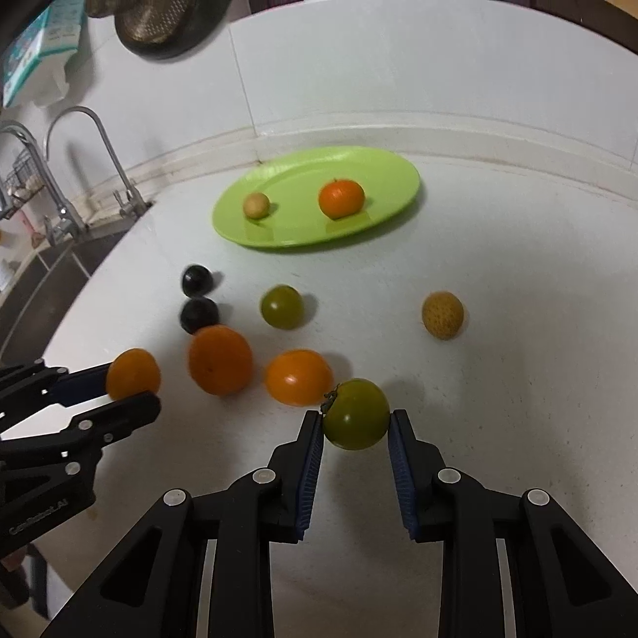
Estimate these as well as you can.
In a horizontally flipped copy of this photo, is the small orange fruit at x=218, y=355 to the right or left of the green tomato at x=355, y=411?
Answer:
right
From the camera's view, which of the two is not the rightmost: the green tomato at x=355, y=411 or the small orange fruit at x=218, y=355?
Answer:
the small orange fruit
